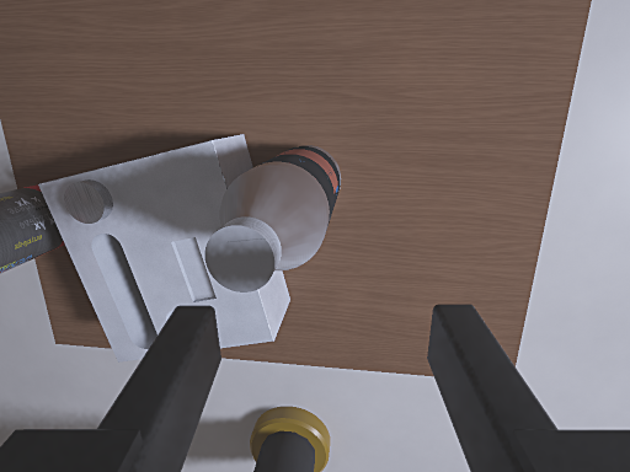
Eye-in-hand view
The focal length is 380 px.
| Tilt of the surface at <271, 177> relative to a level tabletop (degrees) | 65 |
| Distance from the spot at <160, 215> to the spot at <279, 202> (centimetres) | 15 |
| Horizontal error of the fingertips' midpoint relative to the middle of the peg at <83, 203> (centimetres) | 20 |
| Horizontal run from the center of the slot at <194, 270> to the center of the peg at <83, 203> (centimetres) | 9 |
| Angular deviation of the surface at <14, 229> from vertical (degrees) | 0 |
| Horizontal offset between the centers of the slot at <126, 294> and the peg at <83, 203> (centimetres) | 8 |
